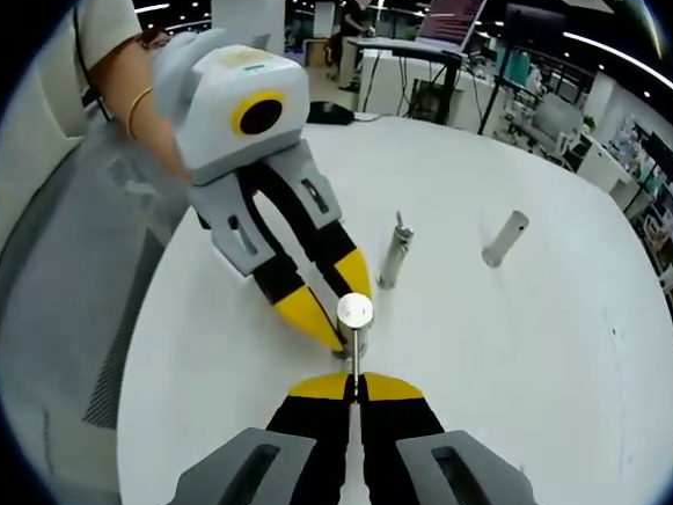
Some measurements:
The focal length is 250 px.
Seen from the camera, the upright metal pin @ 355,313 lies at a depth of 12.0 cm.
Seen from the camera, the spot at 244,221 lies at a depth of 12.9 cm.
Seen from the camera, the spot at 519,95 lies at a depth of 169.9 cm.
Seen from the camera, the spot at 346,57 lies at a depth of 266.2 cm.
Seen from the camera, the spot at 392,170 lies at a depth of 31.6 cm.
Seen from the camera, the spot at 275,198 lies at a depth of 15.7 cm.
